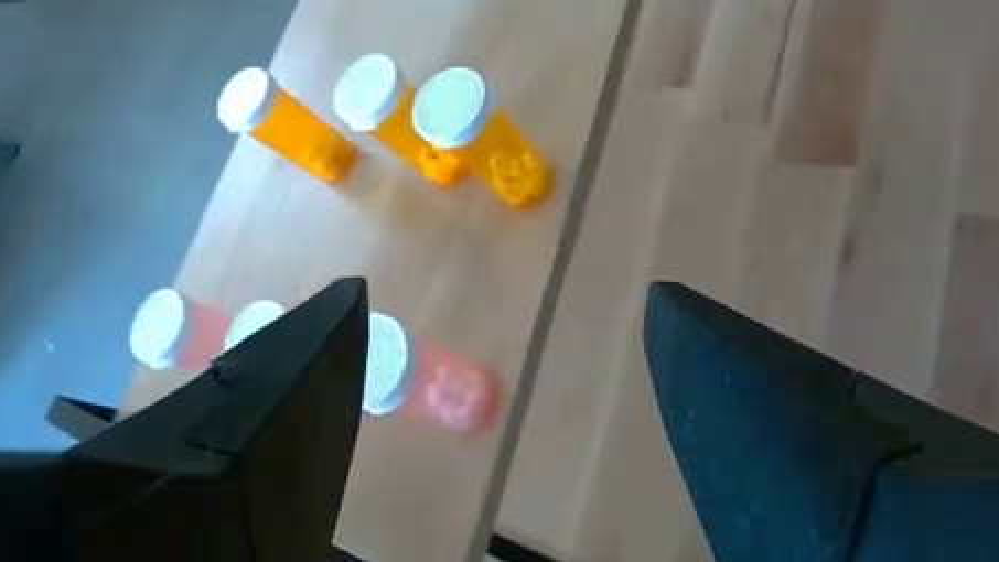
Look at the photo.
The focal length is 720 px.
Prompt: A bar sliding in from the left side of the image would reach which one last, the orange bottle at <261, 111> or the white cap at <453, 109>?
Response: the white cap

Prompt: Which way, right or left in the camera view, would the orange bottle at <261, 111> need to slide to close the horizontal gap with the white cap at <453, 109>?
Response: right

